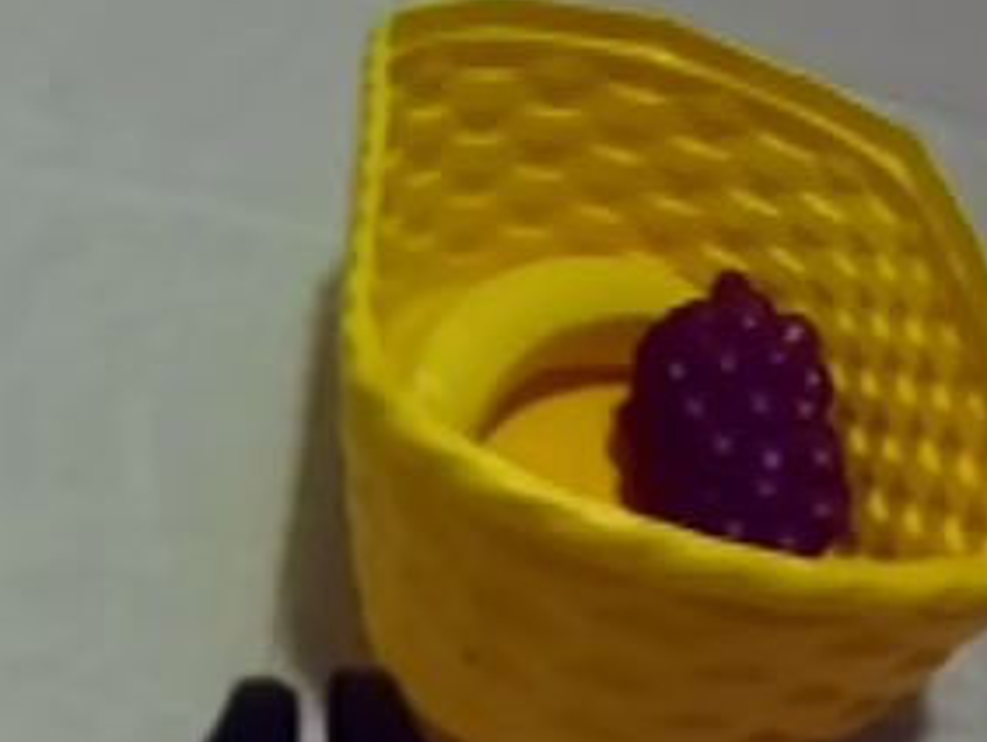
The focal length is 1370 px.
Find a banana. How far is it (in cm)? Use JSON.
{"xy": [561, 313], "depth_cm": 40.1}
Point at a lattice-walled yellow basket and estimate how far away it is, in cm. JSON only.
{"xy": [635, 656], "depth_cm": 26.2}
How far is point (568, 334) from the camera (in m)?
0.40
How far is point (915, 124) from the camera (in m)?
0.62
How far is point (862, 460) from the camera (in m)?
0.38
